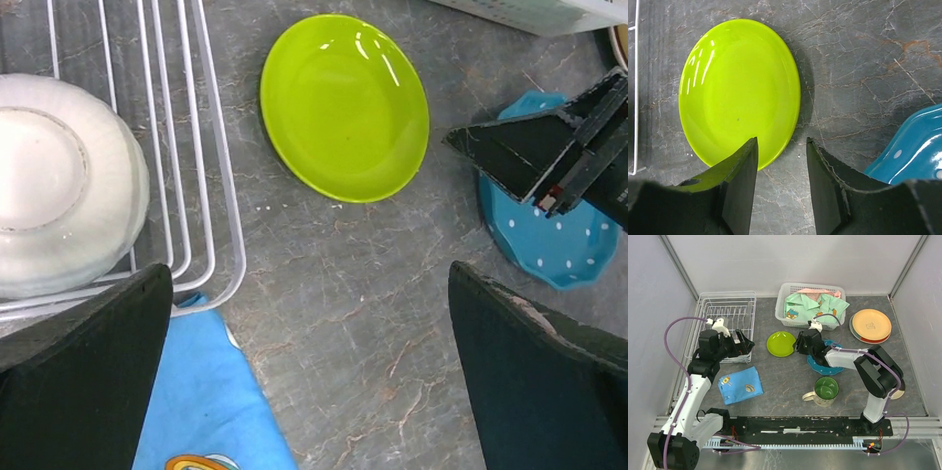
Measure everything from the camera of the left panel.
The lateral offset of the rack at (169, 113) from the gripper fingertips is 95 millimeters left.
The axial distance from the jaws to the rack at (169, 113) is 178 millimeters.
